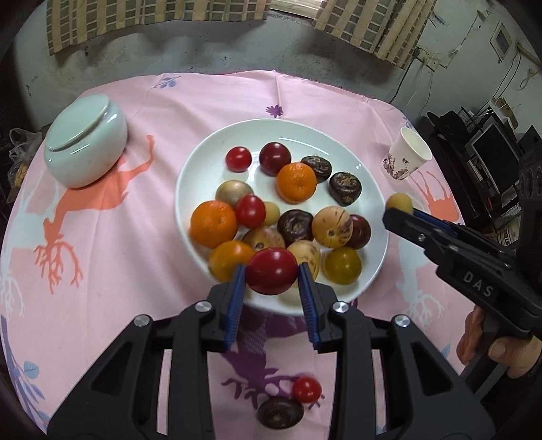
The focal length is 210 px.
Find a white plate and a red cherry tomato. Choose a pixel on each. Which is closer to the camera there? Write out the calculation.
White plate: at (203, 152), depth ≈ 23.1 cm
Red cherry tomato: at (271, 270), depth ≈ 11.9 cm
Compare the depths: 11.9 < 23.1
Answer: red cherry tomato
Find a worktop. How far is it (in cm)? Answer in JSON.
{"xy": [101, 254], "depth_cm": 17.0}
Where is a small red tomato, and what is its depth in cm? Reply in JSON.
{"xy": [306, 389], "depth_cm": 14.2}
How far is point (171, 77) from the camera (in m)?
0.328
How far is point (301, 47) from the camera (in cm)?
64.8
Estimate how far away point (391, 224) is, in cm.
14.0
